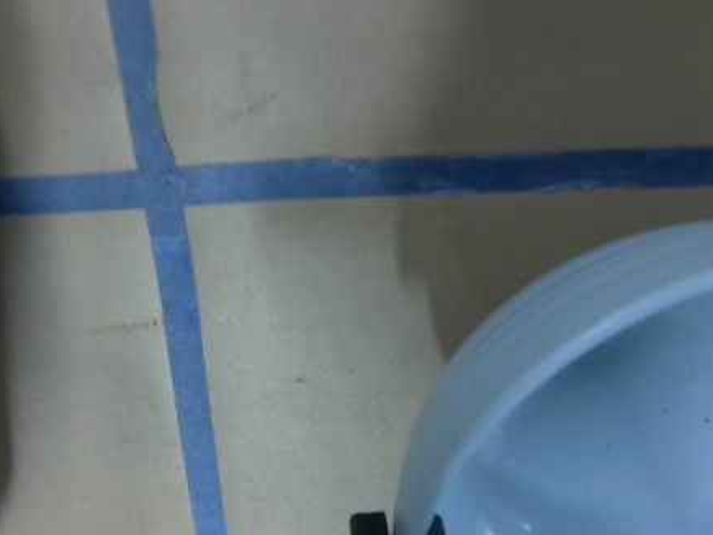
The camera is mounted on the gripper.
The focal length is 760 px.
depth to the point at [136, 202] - 19.6 cm.
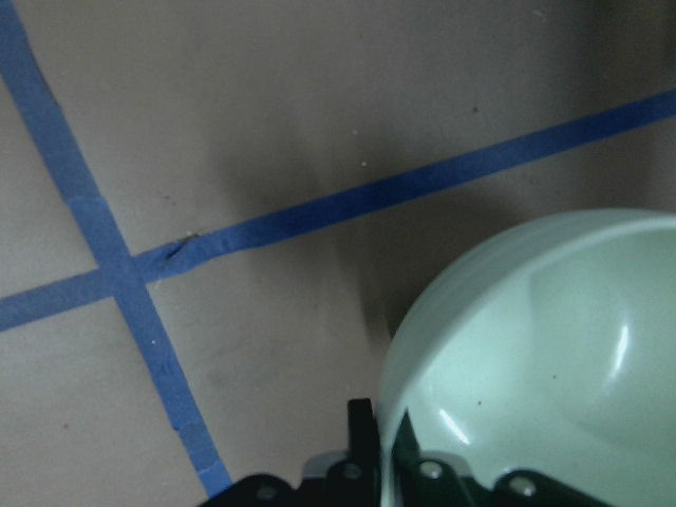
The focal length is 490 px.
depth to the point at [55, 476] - 16.9 cm.
